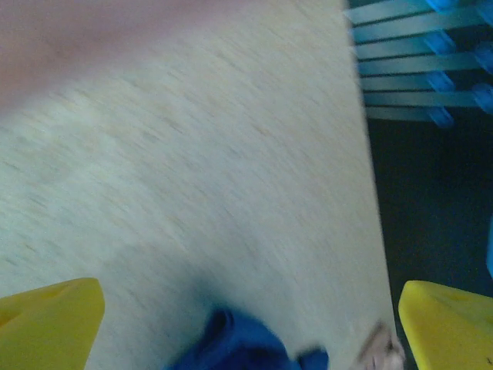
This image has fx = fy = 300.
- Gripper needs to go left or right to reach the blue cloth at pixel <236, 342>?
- left
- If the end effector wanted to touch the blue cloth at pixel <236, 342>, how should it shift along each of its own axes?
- left 1.2 centimetres, down 18.0 centimetres, forward 11.0 centimetres
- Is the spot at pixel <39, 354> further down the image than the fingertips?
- yes
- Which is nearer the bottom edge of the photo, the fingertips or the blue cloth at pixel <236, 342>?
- the blue cloth at pixel <236, 342>
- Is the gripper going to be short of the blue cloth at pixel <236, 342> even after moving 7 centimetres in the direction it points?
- yes
